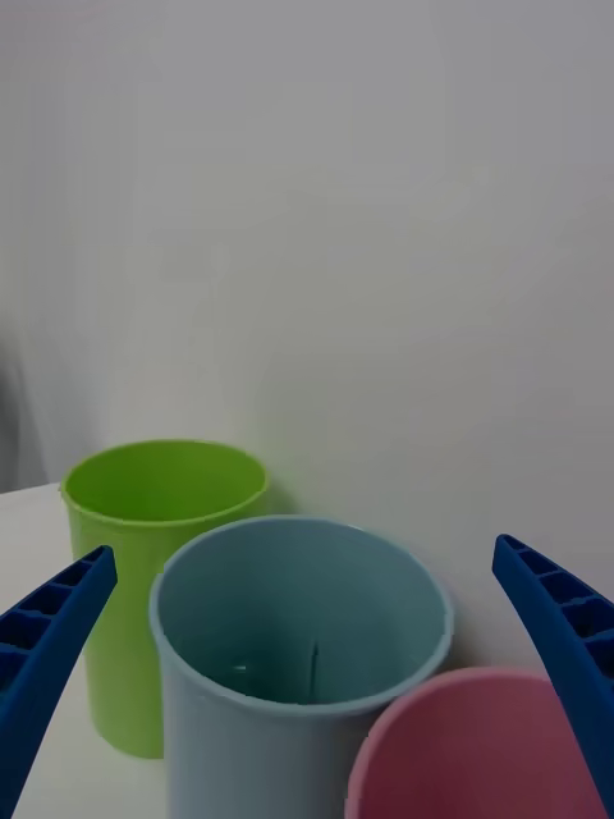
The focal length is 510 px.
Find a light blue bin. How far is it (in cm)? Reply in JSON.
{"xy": [262, 737], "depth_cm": 21.3}
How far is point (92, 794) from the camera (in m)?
0.378
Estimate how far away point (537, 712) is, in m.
0.225
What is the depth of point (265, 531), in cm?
35.2
